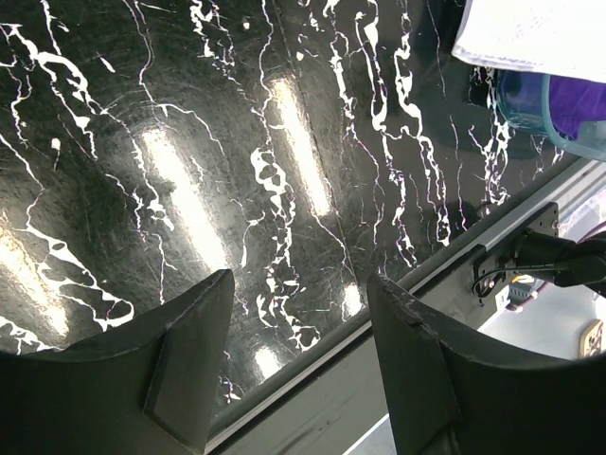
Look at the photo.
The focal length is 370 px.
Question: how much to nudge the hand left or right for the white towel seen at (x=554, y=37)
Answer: Right 238 millimeters

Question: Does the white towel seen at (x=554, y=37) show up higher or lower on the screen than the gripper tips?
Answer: Higher

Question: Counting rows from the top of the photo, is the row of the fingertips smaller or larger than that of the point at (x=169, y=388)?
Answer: Smaller

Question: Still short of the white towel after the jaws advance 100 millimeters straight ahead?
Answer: Yes

